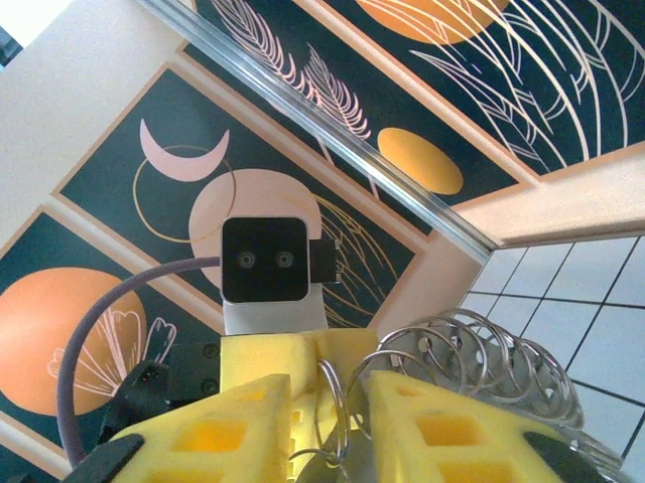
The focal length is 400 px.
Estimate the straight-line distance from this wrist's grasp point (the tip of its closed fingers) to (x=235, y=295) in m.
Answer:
0.103

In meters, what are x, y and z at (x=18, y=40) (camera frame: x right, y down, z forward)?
(-1.625, -1.099, 2.115)

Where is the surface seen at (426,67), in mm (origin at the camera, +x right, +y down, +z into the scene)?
(132, -225, 500)

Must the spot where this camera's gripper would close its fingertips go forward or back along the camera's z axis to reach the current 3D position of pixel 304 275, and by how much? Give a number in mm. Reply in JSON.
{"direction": "forward", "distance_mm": 102}

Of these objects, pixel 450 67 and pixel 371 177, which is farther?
pixel 371 177

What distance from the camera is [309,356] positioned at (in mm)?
99

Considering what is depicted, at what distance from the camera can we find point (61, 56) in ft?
2.372

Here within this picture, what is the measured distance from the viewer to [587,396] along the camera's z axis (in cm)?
40.6

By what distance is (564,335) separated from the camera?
1.584 feet

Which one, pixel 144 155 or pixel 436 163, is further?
pixel 144 155

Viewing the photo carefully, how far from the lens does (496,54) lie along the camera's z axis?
1.377ft

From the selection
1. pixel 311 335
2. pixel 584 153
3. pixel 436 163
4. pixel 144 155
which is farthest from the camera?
pixel 144 155

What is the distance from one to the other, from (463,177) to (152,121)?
1.889 feet

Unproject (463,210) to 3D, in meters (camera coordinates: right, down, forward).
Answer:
(0.274, -0.068, 0.773)

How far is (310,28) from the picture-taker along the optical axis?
1.888ft

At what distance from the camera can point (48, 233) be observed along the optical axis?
700 mm

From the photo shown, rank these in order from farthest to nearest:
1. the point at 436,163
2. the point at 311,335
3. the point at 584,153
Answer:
the point at 436,163 > the point at 584,153 > the point at 311,335

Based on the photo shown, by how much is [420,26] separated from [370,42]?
9.1 cm

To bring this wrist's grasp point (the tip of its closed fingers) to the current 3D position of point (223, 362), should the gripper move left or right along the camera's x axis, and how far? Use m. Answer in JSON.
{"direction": "left", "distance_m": 0.031}

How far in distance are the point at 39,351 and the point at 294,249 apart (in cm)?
70.8

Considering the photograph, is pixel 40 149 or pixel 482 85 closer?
pixel 482 85

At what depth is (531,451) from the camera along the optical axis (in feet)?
0.190

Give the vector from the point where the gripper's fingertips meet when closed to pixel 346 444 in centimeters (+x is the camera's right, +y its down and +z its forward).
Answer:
(0.4, 1.6, 0.7)

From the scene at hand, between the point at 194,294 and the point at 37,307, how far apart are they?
265mm

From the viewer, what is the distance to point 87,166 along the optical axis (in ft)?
2.363

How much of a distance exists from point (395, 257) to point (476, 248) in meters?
0.167

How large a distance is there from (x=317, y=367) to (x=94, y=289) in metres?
0.734
